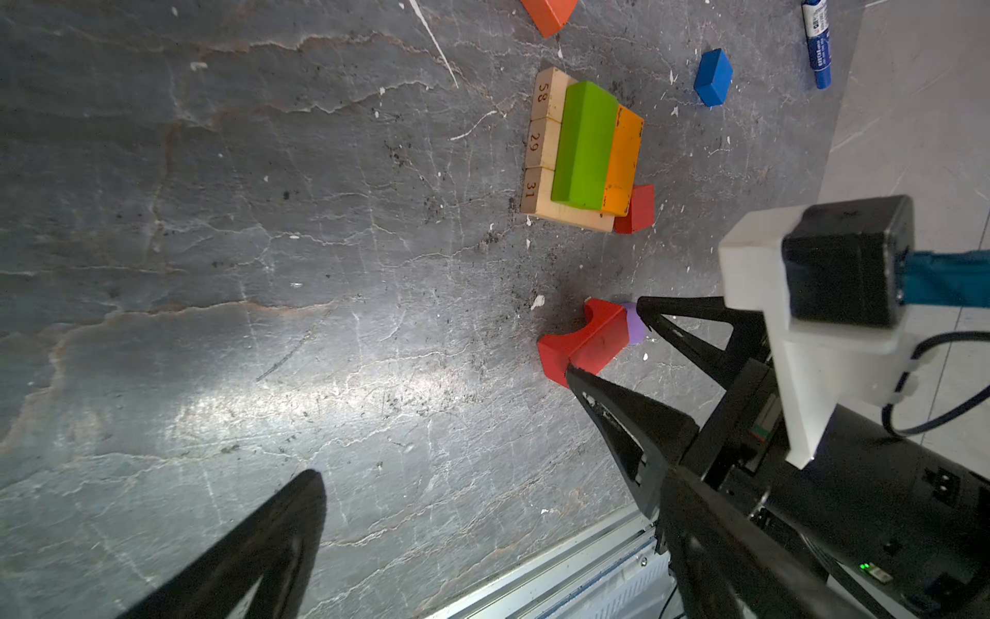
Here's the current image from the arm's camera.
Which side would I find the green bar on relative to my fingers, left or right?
right

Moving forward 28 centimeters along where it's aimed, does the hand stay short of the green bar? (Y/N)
N.

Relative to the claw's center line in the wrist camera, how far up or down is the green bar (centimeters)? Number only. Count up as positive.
+6.7

